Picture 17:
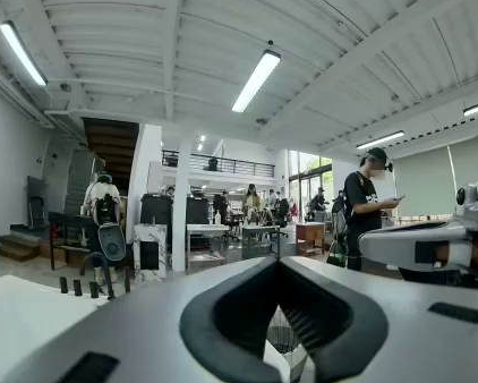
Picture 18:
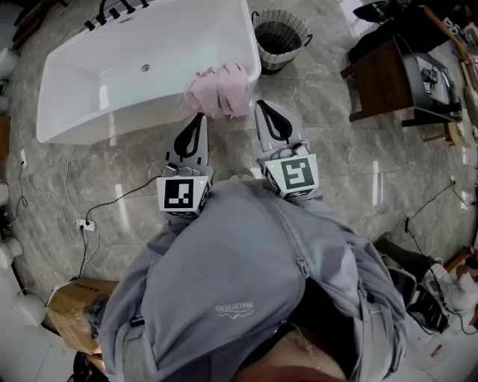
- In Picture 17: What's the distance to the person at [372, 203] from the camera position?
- 1.08 m
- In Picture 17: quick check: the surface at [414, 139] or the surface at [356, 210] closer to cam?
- the surface at [356, 210]
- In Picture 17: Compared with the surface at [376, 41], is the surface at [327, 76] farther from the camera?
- yes
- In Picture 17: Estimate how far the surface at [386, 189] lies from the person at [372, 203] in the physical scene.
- 4.18 m
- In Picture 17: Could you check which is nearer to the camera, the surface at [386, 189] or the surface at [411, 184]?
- the surface at [411, 184]
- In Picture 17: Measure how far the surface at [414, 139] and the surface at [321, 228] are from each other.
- 3.53 m
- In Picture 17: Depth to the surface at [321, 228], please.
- 3.69 m
